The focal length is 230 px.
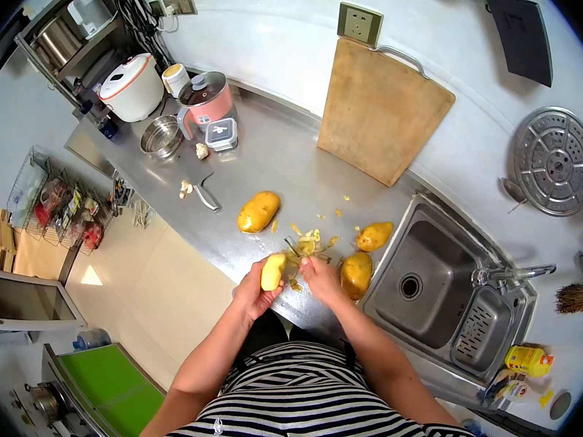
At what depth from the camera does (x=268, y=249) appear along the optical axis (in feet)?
1.94

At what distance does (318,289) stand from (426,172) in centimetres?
43.6

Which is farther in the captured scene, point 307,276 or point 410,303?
point 410,303

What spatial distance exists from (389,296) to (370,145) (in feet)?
1.75

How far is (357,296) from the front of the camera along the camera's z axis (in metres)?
0.50

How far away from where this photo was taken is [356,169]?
26.14 inches

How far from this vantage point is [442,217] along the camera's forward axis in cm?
60.2

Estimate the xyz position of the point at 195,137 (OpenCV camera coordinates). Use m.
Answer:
(-0.340, -0.289, 0.710)

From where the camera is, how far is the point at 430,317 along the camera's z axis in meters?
0.67

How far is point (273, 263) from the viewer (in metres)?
0.43

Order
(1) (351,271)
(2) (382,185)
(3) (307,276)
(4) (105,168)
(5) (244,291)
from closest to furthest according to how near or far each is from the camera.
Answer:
(5) (244,291), (3) (307,276), (1) (351,271), (2) (382,185), (4) (105,168)

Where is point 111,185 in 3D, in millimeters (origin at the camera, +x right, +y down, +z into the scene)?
(-1340, -251, 1262)

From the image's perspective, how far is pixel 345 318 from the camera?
389mm

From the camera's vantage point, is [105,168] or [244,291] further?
[105,168]

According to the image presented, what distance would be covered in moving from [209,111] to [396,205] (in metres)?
0.67

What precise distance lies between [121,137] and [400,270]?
1328mm

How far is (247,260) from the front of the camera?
589 mm

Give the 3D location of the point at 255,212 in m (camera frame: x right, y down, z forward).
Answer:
(-0.088, -0.015, 0.549)

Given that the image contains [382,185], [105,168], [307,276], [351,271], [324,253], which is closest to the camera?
[307,276]

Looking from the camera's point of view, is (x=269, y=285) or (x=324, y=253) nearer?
(x=269, y=285)

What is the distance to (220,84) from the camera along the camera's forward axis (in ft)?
1.96

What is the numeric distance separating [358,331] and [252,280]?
223 mm

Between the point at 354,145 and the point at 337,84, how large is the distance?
186 mm
